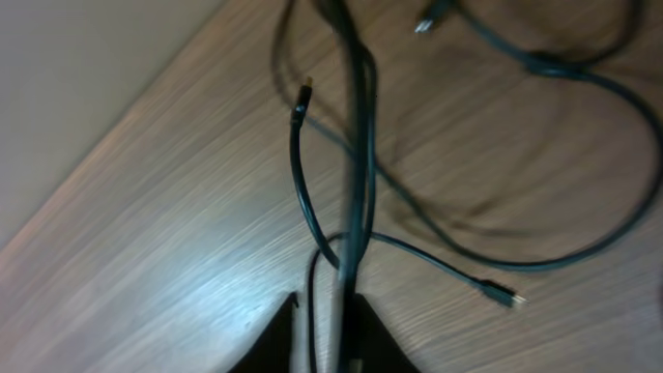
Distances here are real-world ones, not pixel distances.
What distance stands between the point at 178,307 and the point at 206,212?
0.114 m

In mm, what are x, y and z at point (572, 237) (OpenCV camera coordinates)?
(175, 37, 238)

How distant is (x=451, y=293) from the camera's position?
0.268 m

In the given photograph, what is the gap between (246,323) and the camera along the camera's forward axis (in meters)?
0.342

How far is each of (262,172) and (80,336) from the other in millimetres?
352

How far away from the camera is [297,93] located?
0.325 meters

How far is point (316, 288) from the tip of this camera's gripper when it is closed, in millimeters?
227

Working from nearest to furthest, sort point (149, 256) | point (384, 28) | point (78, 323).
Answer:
point (384, 28)
point (149, 256)
point (78, 323)

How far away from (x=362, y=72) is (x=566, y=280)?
22.9cm

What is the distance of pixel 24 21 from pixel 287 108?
0.745ft

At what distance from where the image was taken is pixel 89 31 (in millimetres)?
312

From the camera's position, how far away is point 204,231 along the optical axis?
364mm

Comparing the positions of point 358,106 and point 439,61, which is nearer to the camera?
point 439,61

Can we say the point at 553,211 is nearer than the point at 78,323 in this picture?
Yes

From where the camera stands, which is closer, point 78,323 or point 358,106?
point 358,106

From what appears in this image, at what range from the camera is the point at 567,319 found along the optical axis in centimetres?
23.8

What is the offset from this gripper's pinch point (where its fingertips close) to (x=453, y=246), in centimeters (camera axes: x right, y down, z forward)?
(10.0, 1.3, 17.4)

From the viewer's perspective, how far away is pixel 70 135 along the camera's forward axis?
40.4 cm

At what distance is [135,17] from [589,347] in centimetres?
47.2

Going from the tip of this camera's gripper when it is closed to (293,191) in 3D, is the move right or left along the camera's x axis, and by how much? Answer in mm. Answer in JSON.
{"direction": "left", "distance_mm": 33}

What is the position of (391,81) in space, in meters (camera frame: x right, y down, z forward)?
(0.054, -0.090, 0.290)

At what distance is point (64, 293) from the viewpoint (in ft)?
1.488

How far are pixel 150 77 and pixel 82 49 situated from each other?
0.078 m

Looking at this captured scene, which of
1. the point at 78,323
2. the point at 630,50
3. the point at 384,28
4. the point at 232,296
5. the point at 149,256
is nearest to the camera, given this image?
the point at 630,50

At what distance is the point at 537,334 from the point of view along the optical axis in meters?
0.245

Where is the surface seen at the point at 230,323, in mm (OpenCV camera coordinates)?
(-102, 144, 349)

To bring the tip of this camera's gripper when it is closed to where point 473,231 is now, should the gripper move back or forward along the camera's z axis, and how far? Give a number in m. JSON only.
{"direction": "forward", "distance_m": 0.168}
